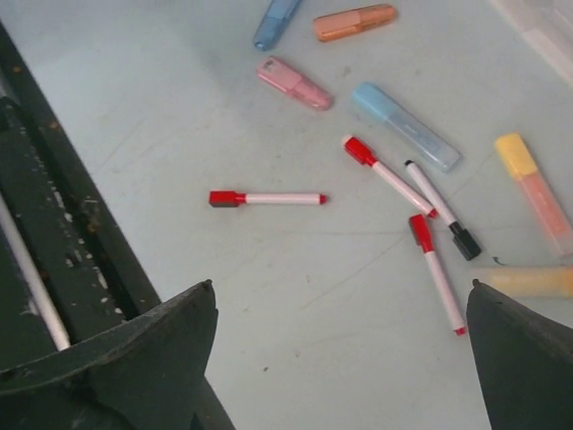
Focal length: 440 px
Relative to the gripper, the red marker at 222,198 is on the left.
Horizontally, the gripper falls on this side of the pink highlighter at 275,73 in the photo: right
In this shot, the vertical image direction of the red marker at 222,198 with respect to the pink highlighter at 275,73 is down.
